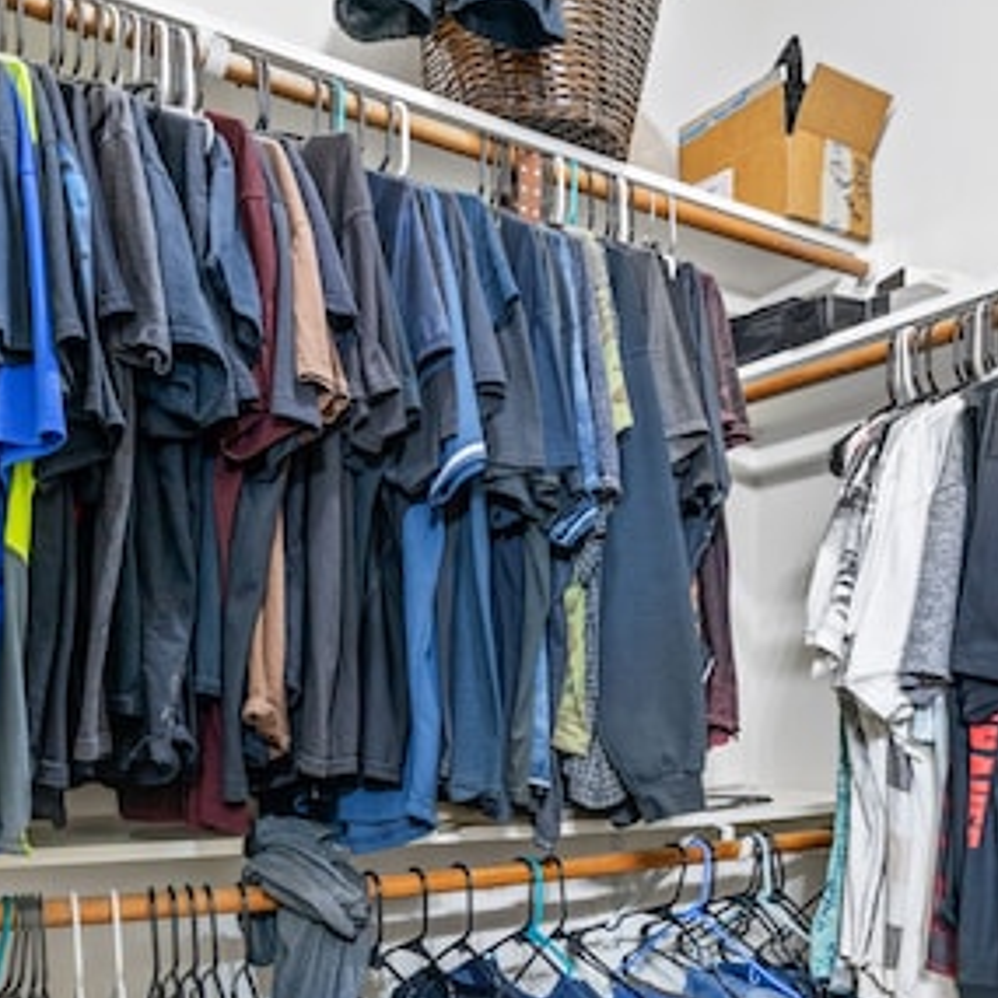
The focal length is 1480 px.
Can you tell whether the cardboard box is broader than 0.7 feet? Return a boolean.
true
